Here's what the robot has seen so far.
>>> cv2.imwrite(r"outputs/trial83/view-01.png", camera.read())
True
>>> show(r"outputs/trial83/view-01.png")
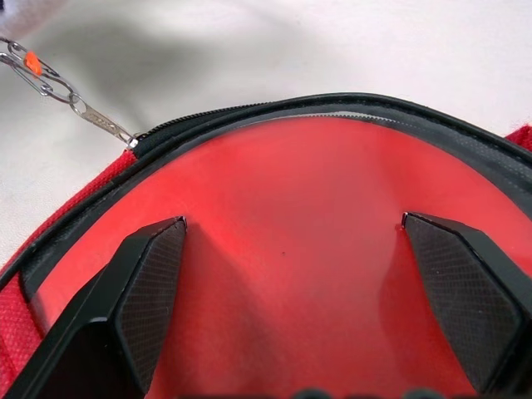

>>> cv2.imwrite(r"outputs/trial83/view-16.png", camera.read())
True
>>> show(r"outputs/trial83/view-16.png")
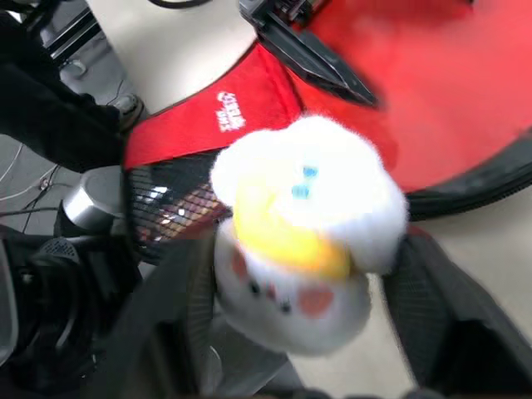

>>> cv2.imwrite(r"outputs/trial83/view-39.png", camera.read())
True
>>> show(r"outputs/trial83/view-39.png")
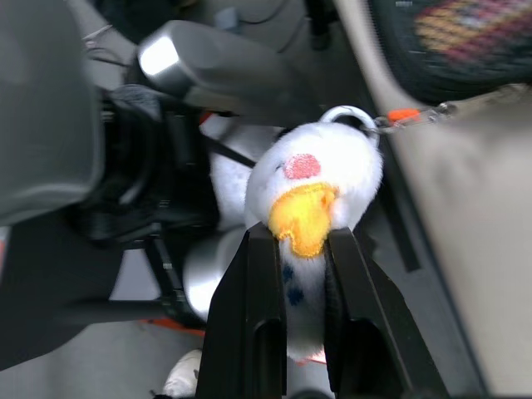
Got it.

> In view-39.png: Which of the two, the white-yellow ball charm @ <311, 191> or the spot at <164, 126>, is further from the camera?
The spot at <164, 126>
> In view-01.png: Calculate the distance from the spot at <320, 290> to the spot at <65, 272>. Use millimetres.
77 millimeters
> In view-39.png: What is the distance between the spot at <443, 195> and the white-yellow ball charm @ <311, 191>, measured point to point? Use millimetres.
122 millimeters
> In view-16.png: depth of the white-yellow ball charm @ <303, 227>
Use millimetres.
79 millimeters
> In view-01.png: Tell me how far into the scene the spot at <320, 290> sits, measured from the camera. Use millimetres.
94 millimeters
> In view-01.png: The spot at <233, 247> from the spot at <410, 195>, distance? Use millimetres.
60 millimeters
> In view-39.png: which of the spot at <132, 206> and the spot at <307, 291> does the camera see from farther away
The spot at <132, 206>
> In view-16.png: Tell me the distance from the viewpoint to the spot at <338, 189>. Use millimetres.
79 millimeters
